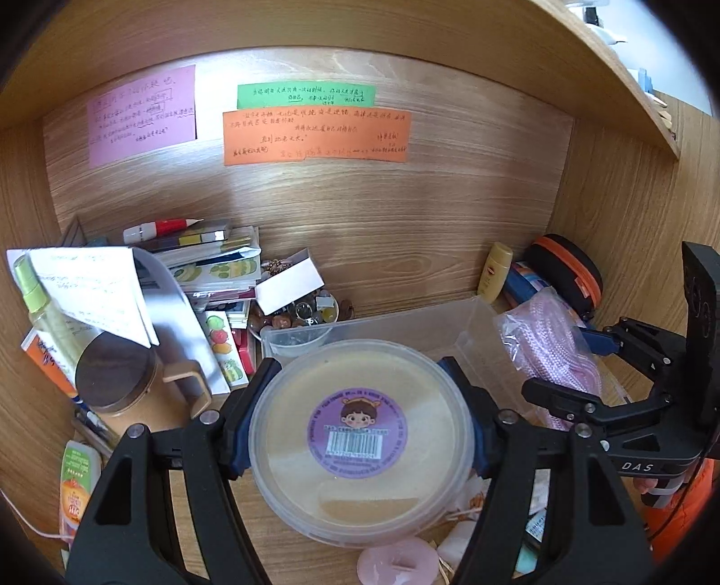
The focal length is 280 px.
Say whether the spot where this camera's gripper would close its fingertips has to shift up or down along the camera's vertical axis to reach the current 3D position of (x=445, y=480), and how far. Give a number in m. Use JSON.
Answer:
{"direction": "down", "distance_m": 0.020}

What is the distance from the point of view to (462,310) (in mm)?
318

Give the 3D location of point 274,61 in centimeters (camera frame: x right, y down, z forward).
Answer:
(-8.5, -22.6, 19.3)

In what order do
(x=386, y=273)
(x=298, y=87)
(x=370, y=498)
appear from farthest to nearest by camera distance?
(x=386, y=273) → (x=298, y=87) → (x=370, y=498)

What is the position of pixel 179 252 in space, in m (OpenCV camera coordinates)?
(-0.175, -0.037, 0.225)

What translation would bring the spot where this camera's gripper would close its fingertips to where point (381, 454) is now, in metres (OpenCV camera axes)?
(0.007, 0.014, -0.058)

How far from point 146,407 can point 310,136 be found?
0.974 ft

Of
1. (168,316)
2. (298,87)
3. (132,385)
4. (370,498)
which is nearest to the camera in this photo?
(370,498)

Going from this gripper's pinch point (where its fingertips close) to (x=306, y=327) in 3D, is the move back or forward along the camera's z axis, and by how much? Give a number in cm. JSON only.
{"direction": "forward", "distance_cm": 13.4}

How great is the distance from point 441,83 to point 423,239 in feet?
0.71

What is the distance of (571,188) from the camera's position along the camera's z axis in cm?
35.2

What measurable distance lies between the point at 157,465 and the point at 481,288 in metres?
0.47

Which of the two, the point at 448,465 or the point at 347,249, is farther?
the point at 347,249

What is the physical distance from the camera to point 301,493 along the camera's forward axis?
0.212 ft

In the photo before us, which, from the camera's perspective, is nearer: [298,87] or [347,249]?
[298,87]

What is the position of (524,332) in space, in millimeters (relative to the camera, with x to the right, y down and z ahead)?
(101, 26, 148)

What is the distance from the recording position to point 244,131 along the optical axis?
23.2 cm

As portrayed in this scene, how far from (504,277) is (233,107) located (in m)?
0.43

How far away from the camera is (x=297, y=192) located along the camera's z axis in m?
0.29

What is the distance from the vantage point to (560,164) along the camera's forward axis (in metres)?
0.35

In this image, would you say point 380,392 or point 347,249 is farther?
point 347,249

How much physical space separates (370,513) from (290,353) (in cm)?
23.0

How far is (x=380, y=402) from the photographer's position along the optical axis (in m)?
0.08

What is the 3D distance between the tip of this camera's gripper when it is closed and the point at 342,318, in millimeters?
237

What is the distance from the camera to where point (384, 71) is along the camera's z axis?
227 millimetres

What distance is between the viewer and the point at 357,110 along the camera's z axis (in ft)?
0.82

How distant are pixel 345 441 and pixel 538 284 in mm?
411
